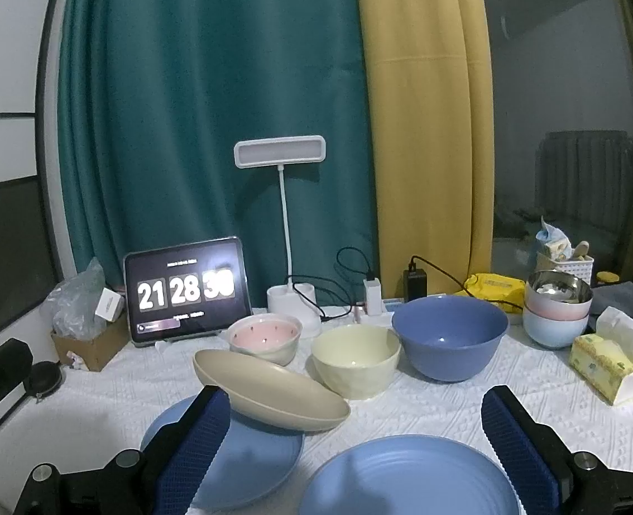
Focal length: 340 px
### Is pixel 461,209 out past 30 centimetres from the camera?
yep

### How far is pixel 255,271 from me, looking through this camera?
72 centimetres

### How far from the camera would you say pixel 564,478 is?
5 centimetres

